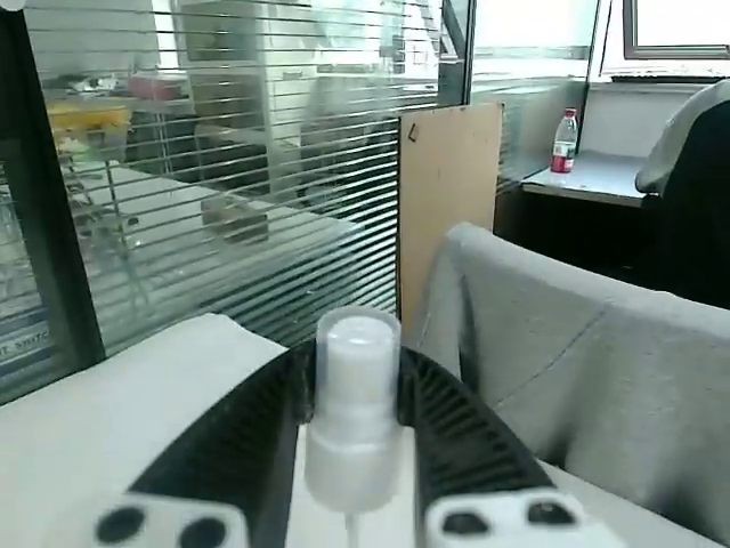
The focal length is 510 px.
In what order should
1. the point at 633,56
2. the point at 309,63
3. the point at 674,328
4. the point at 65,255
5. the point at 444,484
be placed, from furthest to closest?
the point at 633,56 > the point at 309,63 > the point at 65,255 > the point at 674,328 > the point at 444,484

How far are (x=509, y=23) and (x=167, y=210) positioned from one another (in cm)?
100.5

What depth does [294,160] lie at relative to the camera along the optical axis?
2.916 ft

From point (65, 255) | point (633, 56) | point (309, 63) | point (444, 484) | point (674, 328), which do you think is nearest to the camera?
point (444, 484)

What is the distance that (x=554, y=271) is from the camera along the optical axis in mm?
460

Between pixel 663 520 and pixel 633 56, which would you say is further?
pixel 633 56

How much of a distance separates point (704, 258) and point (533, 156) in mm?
763

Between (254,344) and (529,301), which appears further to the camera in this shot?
(254,344)

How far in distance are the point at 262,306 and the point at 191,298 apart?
0.143m

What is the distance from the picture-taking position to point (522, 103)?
1.467 meters

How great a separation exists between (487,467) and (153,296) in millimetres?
738

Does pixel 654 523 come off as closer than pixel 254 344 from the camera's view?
Yes

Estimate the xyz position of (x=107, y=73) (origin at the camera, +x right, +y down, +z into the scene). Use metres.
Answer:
(-0.320, -0.239, 0.614)

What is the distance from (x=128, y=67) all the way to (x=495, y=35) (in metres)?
0.928

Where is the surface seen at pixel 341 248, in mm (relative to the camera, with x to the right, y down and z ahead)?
(-70, -52, 1029)

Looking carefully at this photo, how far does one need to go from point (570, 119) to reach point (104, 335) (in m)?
1.491

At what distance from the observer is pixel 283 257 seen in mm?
915

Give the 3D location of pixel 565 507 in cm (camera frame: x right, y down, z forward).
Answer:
(2.8, 3.5, 7.7)

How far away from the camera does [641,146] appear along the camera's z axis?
180.6 centimetres

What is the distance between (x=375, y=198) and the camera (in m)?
1.092

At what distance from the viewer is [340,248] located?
1.026 metres

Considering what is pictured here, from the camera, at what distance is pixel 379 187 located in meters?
1.093

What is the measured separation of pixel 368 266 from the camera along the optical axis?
44.40 inches
